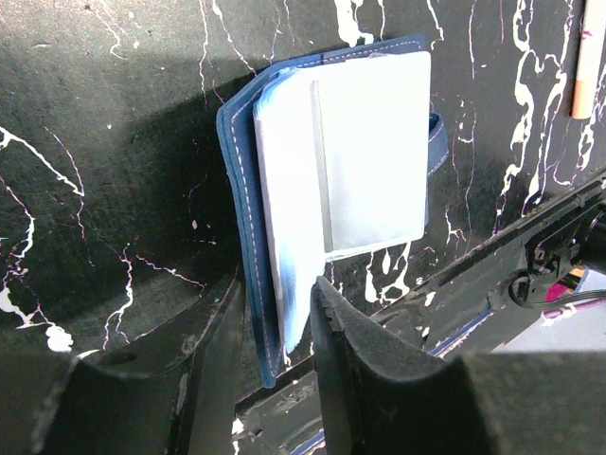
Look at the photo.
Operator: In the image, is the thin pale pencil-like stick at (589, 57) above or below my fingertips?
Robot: Above.
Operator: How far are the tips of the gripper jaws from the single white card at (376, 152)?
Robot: 8.3 centimetres.
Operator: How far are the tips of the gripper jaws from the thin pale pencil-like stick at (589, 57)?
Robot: 30.3 centimetres.
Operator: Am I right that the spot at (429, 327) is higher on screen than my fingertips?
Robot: No.
